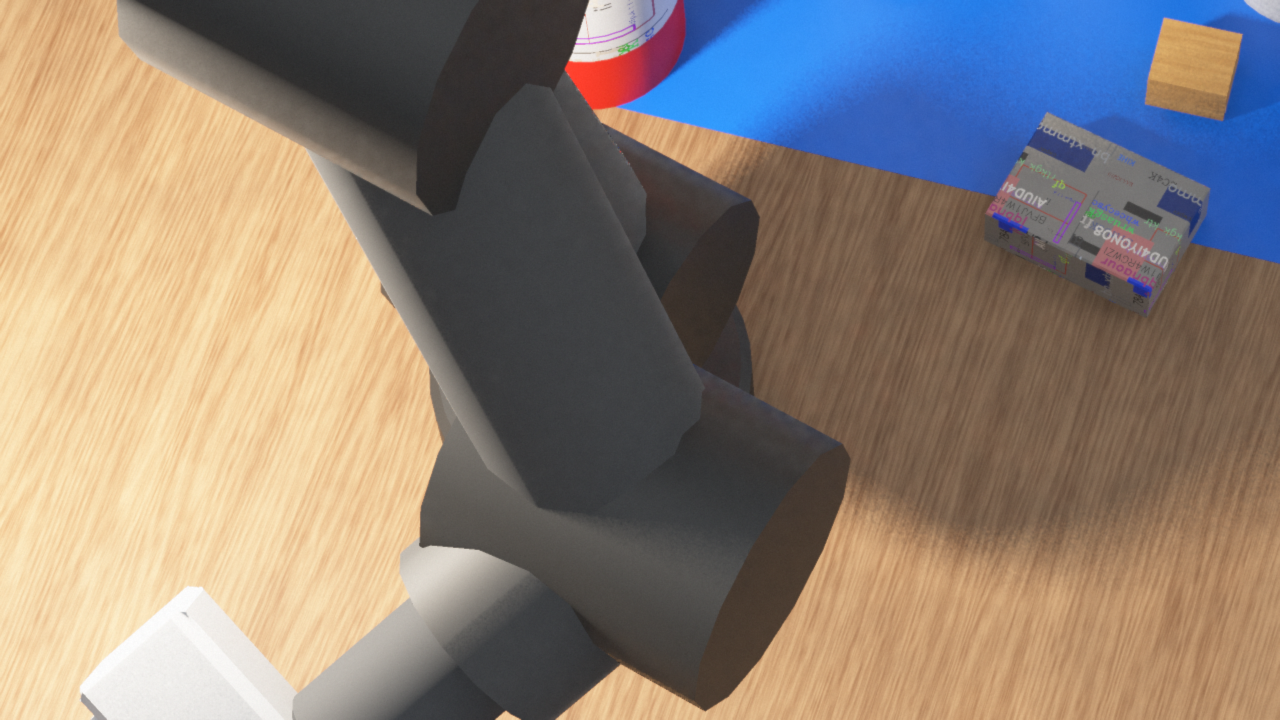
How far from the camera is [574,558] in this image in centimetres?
122.3

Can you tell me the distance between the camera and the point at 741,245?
4.712 ft

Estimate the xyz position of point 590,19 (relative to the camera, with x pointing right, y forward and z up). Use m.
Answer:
(-0.020, 1.545, 0.134)

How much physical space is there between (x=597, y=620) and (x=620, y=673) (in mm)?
277

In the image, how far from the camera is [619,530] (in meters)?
1.215

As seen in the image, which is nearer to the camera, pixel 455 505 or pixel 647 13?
pixel 455 505

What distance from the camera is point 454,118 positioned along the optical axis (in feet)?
3.649

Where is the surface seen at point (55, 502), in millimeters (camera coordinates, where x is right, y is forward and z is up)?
(-231, 1550, -56)

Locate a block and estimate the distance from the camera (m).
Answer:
[1193, 69], 1.578 m

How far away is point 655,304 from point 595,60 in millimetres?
375

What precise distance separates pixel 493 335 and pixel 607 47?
409 millimetres

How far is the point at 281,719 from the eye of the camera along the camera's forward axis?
127.3 centimetres

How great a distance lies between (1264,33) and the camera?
1.607 m

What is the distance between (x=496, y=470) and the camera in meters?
1.224

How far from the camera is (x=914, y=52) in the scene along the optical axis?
5.292 feet

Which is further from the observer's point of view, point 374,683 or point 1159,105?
point 1159,105

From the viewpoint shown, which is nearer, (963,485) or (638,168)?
(638,168)

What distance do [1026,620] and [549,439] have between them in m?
0.360
